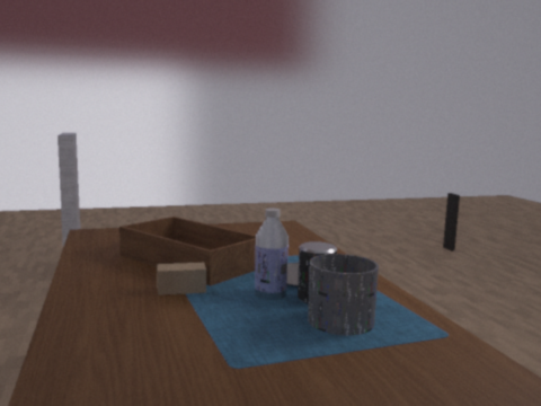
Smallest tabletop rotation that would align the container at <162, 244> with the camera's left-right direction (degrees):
39
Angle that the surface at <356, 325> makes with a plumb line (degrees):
1
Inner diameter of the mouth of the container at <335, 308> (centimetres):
11.2
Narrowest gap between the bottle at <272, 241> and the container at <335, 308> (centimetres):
8.6
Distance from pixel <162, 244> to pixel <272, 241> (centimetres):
30.7
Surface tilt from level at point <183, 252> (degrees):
90
